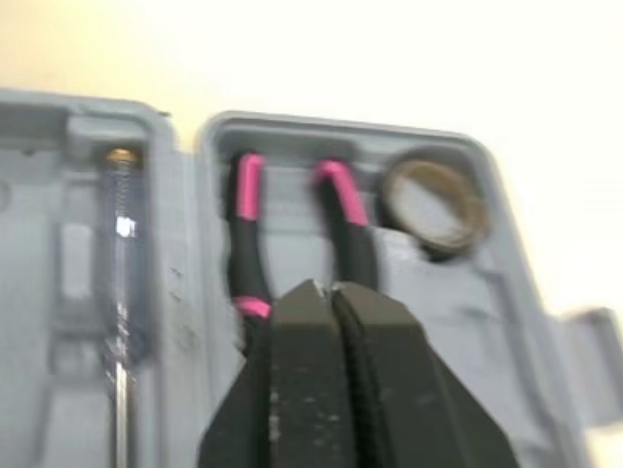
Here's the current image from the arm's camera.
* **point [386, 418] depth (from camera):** 62 mm
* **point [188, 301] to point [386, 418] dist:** 133 mm
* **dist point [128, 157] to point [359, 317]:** 157 mm
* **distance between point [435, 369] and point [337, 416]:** 14 mm
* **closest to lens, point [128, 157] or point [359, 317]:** Point [359, 317]
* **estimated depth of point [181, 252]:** 195 mm
